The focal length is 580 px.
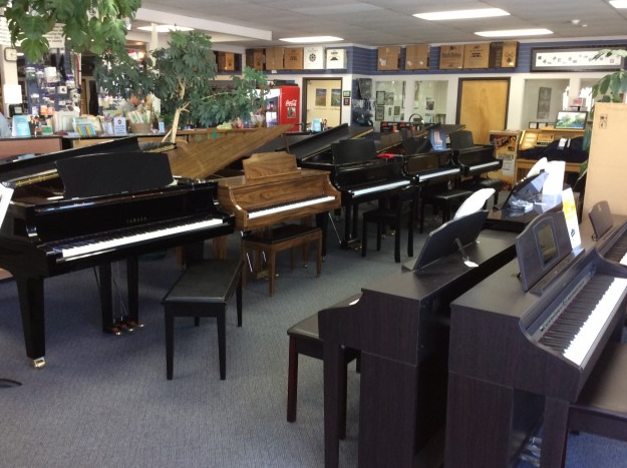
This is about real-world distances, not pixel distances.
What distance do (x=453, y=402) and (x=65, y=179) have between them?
2376 mm

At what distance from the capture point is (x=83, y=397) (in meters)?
2.96

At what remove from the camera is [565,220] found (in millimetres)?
2394

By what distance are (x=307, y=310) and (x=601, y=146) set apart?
2290 millimetres

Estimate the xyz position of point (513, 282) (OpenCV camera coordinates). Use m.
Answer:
(0.69, 0.17, 2.01)

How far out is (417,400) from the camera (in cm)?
202

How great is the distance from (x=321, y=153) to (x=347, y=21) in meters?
3.59

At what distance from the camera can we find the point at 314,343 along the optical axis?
8.12 ft

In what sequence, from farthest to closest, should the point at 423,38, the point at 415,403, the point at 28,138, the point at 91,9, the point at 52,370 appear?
the point at 423,38, the point at 28,138, the point at 52,370, the point at 91,9, the point at 415,403

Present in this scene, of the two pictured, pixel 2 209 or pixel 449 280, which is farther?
pixel 2 209

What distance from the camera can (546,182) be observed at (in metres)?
3.08

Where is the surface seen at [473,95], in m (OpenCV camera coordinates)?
(3.11, -2.70, 11.31)

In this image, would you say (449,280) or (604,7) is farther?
(604,7)

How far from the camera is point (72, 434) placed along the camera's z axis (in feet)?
8.62

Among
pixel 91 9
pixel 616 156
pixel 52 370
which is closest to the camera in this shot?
pixel 91 9

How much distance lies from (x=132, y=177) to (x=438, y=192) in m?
4.04

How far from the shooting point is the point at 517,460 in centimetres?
219

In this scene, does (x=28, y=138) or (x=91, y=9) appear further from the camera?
(x=28, y=138)

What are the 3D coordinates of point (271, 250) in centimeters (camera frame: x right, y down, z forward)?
(-32, 12, 436)

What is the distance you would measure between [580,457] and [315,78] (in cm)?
1118

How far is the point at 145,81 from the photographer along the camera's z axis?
4.82 meters

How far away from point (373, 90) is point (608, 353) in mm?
11017

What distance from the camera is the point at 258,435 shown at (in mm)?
2634
